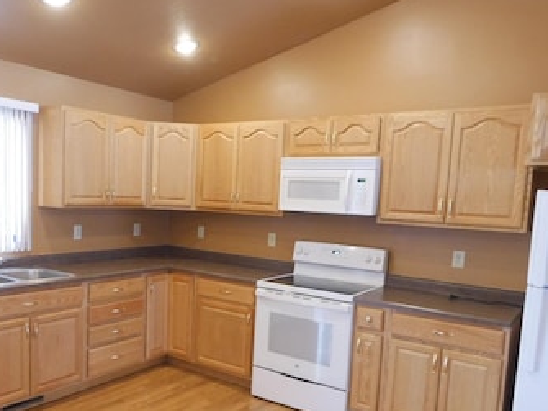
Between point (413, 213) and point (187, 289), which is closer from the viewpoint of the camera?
point (413, 213)

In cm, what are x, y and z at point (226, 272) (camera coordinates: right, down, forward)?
(-39, 55, 412)

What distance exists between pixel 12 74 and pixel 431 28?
292 cm

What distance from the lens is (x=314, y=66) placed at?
4206mm

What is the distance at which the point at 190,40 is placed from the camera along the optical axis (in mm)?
3821

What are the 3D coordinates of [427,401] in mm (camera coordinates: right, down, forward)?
(923, 1202, 3148)

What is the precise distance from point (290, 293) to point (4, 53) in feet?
8.47

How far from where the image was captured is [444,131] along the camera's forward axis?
3410 millimetres

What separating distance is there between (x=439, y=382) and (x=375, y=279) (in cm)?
92

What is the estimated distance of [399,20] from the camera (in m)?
3.85

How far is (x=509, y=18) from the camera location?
3494mm

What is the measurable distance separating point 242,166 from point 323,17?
1.21 metres

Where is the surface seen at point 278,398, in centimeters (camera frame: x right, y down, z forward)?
(3, 141, 363)

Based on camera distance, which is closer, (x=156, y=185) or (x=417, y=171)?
(x=417, y=171)

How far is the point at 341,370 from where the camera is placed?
11.1 feet

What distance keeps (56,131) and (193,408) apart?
2.24 meters

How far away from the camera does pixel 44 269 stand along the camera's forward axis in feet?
11.9

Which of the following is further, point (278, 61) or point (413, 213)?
point (278, 61)

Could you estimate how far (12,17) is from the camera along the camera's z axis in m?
3.04

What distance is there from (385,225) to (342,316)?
32.7 inches

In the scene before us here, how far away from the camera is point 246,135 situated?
4170 millimetres
